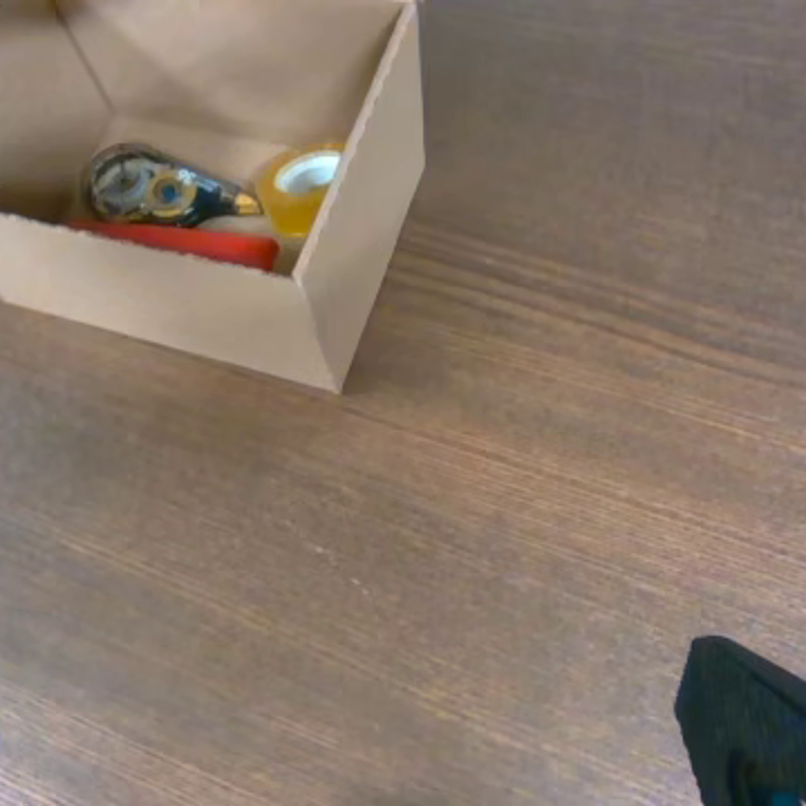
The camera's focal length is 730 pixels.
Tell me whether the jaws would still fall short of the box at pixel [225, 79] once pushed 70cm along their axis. no
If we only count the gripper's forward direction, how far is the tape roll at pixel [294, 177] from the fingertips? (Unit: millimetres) For the fingertips to be even with the tape roll at pixel [294, 177], the arm must advance 304mm.
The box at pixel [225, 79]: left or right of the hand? The box at pixel [225, 79] is positioned to the gripper's left.
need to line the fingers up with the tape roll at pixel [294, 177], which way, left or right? The tape roll at pixel [294, 177] is positioned to the gripper's left.
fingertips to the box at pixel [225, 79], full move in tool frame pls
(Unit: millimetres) Measured from the fingertips in gripper coordinates, the box at pixel [225, 79] lies 58mm left, 67mm up and 325mm forward.
